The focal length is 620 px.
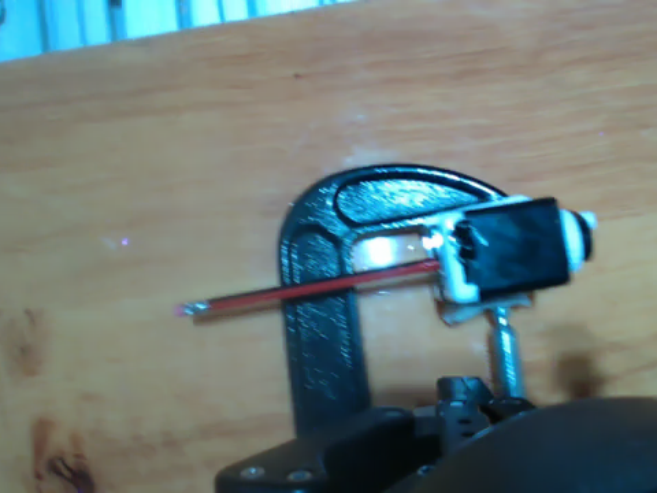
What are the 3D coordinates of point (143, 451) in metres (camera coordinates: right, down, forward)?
(-0.110, 0.122, 0.376)

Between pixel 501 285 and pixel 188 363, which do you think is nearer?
pixel 501 285

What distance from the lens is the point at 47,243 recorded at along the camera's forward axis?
15.40 inches

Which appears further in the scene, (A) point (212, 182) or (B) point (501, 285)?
(A) point (212, 182)

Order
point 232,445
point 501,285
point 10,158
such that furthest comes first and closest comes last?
point 10,158
point 232,445
point 501,285

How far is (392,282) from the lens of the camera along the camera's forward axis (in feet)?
1.226

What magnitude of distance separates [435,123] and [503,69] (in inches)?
2.12

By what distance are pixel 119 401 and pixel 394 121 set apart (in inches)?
9.40

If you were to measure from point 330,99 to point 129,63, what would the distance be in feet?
0.425

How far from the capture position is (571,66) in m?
0.378

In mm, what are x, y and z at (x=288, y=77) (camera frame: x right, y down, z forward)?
(-25, -106, 390)

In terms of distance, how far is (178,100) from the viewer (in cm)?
39.4

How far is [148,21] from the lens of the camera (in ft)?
1.321

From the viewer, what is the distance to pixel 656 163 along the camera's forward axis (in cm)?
36.9

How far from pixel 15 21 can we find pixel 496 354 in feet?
1.197

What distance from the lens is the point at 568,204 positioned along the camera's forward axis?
37.1cm

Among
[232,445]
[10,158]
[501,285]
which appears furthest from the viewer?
[10,158]

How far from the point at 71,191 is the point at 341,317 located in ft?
0.609

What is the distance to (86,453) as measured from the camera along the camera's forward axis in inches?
14.88

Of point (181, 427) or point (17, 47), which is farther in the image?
point (17, 47)

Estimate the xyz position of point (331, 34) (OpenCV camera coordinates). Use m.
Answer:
(0.002, -0.133, 0.391)

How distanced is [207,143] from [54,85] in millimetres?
105

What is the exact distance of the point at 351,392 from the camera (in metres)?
0.359
